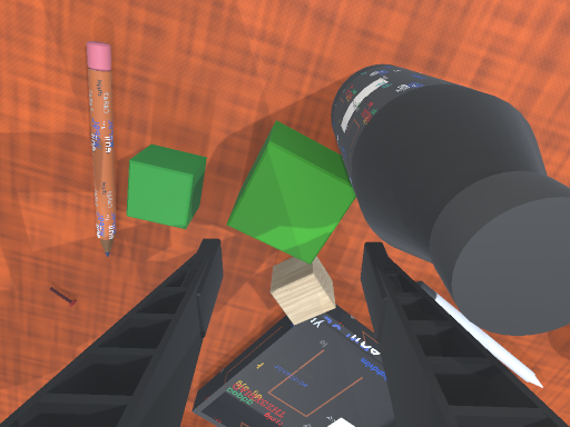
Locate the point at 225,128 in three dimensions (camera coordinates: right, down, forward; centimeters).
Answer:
(-3.4, -4.9, 21.1)

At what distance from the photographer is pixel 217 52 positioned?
19.4cm

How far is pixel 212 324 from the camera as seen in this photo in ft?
0.902

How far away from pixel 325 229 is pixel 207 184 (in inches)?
3.35

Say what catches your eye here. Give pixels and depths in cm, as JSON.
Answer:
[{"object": "tray", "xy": [303, 378], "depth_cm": 29.2}, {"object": "marker", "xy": [102, 139], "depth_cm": 20.5}, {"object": "bolt", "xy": [64, 297], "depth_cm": 26.5}, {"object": "cube", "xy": [165, 186], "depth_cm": 19.2}, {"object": "bottle", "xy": [487, 224], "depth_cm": 6.3}, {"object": "pen", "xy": [484, 339], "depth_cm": 26.0}]

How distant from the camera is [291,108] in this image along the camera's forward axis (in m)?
0.205

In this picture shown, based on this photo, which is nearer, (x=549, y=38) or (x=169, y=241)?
(x=549, y=38)

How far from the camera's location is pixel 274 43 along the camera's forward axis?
191mm

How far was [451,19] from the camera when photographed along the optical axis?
18.3cm

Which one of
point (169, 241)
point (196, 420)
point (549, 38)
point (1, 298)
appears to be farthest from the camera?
point (196, 420)

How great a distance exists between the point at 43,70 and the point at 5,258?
0.454 feet

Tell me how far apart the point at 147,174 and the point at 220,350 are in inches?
6.36

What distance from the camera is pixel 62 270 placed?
259mm

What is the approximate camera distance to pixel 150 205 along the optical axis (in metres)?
0.197

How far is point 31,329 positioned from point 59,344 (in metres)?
0.023

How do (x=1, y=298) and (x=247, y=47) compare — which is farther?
(x=1, y=298)

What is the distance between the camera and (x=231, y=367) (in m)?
0.285

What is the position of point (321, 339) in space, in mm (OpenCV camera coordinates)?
(27, 94, 273)
